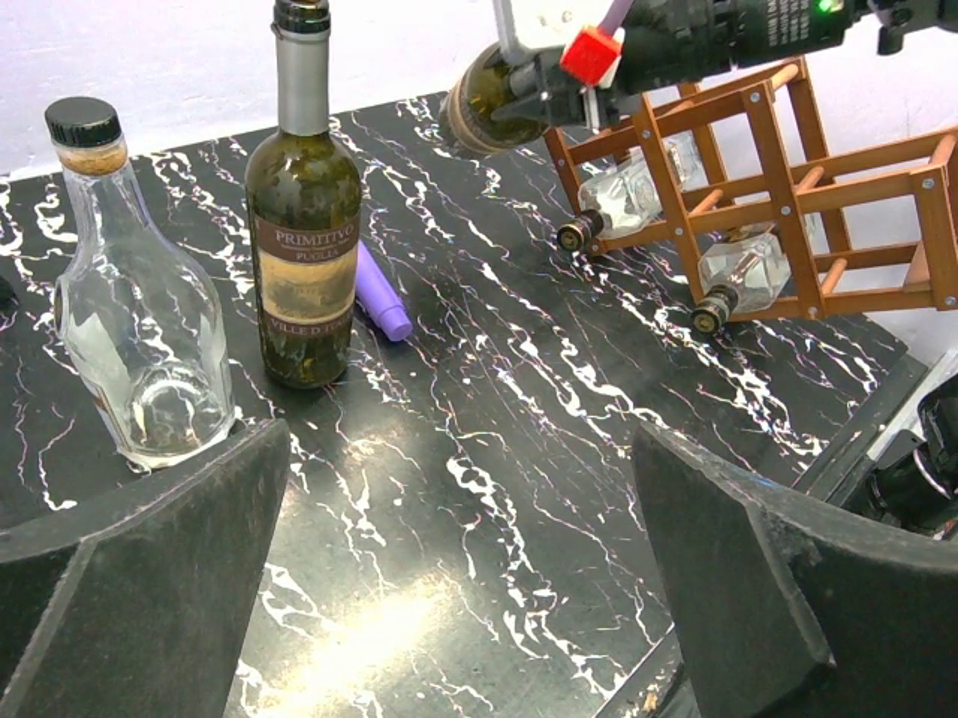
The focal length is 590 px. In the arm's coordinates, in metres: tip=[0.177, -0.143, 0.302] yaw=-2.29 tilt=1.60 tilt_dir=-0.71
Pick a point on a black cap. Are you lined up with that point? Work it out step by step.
Black cap: pixel (81, 123)
Where the gripper would land if it went straight down: (367, 694)
Error right in the image ≈ -0.166 m
Error up in the image ≈ 0.163 m
Image right, in the arm's axes = (cos(yaw), sin(yaw)) = (cos(-2.29), sin(-2.29)) = (-0.659, -0.752)
Image up, in the arm's axes = (-sin(yaw), cos(yaw)) = (0.752, -0.659)
Move = error right × image right + error up × image up = -0.166 × (-0.659, -0.752) + 0.163 × (0.752, -0.659) = (0.232, 0.017) m
New position = tip + move = (0.177, -0.143) + (0.232, 0.017) = (0.409, -0.126) m
Distance to move = √(0.232² + 0.017²) = 0.233 m
Lined up (within 0.02 m)? 0.233 ≥ 0.02, so no
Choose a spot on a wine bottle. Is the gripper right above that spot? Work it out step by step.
Wine bottle: pixel (304, 186)
Where the gripper would land if it went straight down: (367, 694)
Error right in the image ≈ -0.081 m
Error up in the image ≈ 0.227 m
Image right, in the arm's axes = (cos(yaw), sin(yaw)) = (cos(-2.29), sin(-2.29)) = (-0.659, -0.752)
Image up, in the arm's axes = (-sin(yaw), cos(yaw)) = (0.752, -0.659)
Move = error right × image right + error up × image up = -0.081 × (-0.659, -0.752) + 0.227 × (0.752, -0.659) = (0.224, -0.089) m
New position = tip + move = (0.177, -0.143) + (0.224, -0.089) = (0.401, -0.232) m
Distance to move = √(0.224² + (-0.089)²) = 0.241 m
Lined up (within 0.02 m)? 0.241 ≥ 0.02, so no
